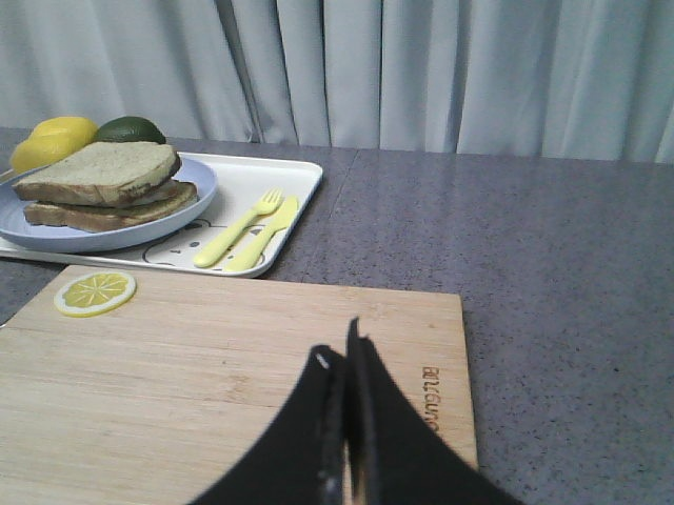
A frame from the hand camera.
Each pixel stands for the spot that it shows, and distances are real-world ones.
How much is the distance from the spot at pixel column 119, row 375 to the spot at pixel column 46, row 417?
4.5 centimeters
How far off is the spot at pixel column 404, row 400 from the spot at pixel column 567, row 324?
35.9 centimeters
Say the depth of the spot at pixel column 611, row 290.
44.2 centimeters
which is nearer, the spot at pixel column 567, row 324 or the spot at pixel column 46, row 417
the spot at pixel column 46, row 417
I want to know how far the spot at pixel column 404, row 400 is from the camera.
8.8 centimeters
